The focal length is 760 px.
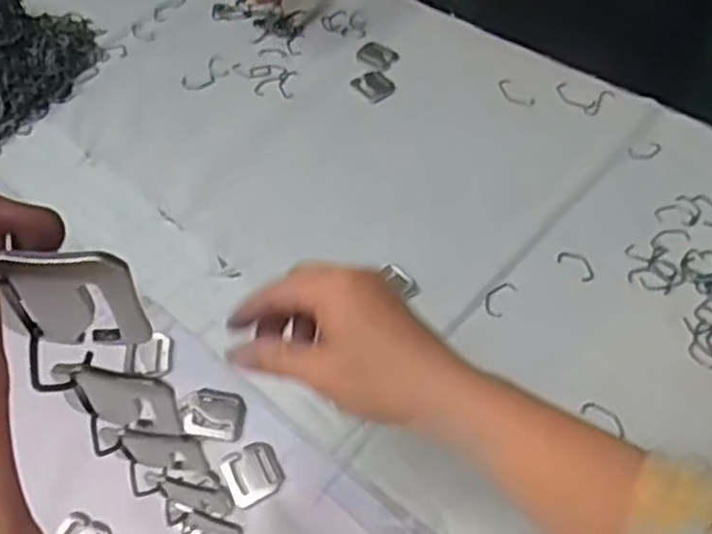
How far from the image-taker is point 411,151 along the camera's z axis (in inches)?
27.20

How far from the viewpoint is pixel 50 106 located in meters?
0.748

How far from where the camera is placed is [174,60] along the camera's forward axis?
78.3 cm

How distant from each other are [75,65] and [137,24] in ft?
0.300

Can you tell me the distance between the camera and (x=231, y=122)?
0.718m

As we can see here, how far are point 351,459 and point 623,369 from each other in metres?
0.204

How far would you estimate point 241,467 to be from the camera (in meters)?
0.509

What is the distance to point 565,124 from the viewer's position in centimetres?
69.7

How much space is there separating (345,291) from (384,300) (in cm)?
1.9

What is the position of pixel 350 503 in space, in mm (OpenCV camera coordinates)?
(-3, 152, 491)

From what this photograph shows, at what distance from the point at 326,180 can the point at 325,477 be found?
0.273m

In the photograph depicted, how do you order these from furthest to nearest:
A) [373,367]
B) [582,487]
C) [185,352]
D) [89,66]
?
[89,66] > [185,352] > [373,367] > [582,487]

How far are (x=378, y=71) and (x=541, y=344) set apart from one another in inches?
13.30

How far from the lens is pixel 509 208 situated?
642 millimetres

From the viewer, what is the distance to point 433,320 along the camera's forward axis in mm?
582

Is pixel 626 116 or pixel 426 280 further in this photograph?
pixel 626 116

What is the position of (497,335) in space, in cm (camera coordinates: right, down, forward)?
(10.5, 5.1, 56.9)

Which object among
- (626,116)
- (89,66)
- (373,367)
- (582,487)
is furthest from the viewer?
(89,66)

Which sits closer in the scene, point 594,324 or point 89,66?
point 594,324

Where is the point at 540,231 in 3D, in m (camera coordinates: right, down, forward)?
(0.151, -0.029, 0.630)

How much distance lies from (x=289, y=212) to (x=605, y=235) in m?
0.260

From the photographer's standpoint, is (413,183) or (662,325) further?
(413,183)

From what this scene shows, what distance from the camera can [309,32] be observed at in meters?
0.803
